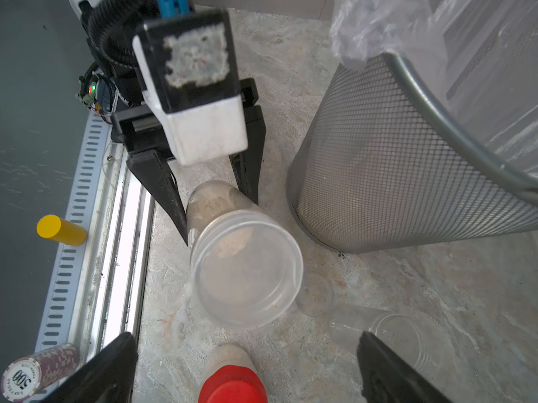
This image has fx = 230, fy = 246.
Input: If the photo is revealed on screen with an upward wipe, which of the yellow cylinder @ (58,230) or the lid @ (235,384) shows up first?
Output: the lid
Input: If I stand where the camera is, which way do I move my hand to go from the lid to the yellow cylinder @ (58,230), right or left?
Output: left
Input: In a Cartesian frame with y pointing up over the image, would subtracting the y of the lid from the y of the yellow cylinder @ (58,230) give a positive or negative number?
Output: positive
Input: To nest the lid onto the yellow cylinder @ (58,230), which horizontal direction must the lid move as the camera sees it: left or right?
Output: left
